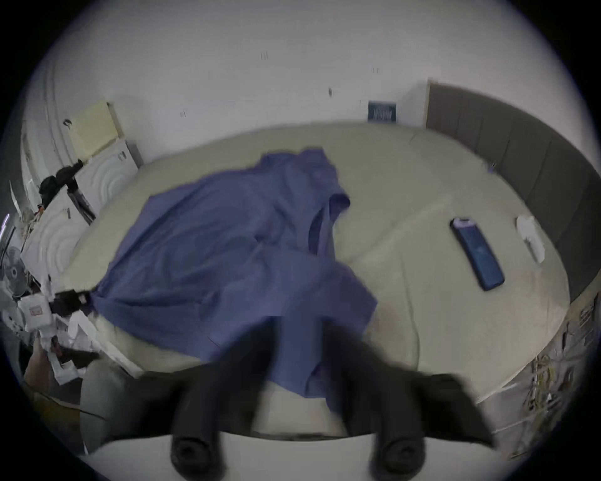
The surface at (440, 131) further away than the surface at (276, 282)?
Yes
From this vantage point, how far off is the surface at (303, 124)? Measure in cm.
85.6 centimetres
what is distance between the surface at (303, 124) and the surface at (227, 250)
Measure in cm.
89.0 centimetres
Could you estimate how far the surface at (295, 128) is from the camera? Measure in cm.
80.6 centimetres
